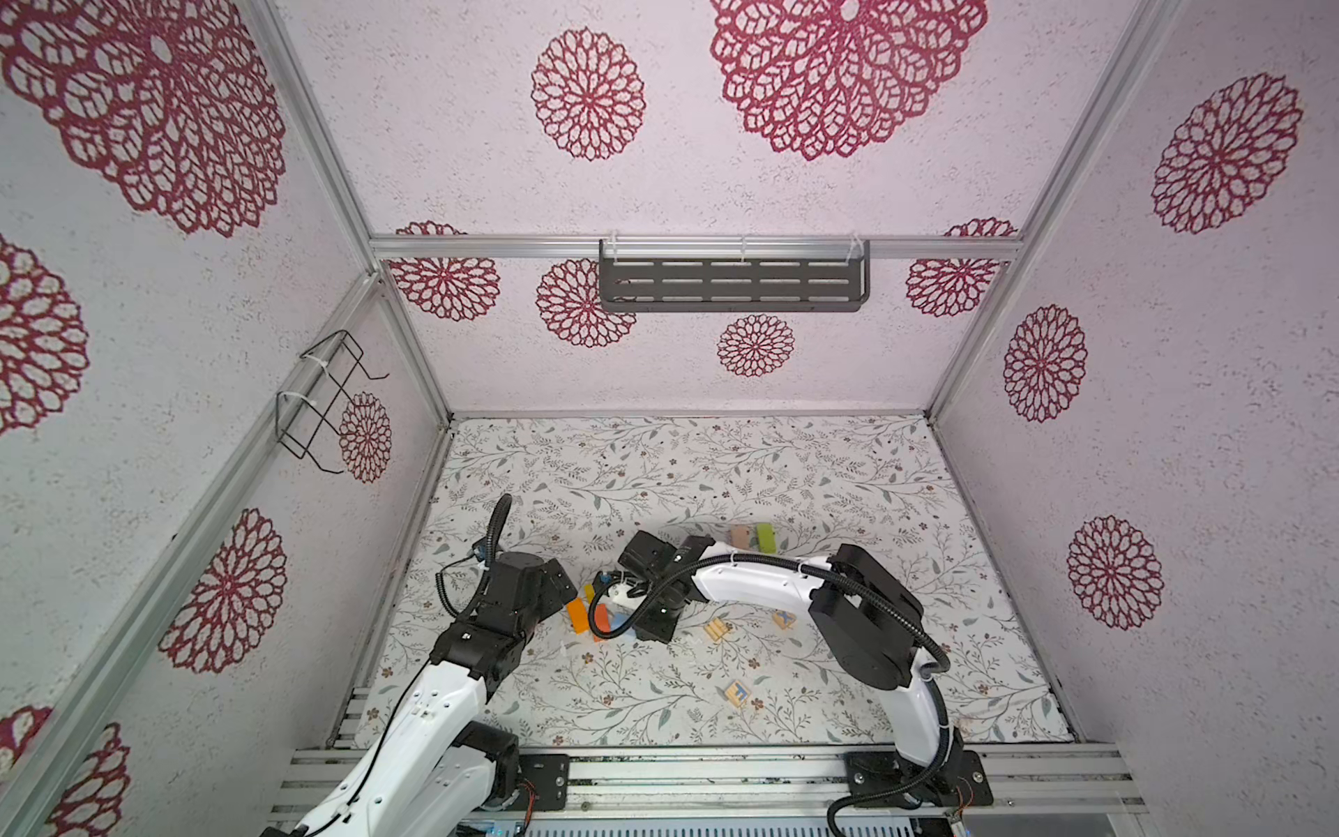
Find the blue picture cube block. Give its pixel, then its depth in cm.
(737, 693), 82.5 cm
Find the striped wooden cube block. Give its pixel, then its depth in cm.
(714, 629), 89.3 cm
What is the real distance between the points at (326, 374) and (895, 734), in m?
0.948
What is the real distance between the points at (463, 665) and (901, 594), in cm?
47.2
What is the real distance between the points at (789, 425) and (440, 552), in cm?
80.8
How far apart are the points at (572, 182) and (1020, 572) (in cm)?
110.4
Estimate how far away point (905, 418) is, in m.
1.238
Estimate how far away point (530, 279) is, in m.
1.013
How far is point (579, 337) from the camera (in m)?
1.124
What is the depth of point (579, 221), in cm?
92.8
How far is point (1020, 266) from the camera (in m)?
0.962
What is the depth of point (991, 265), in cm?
100.0
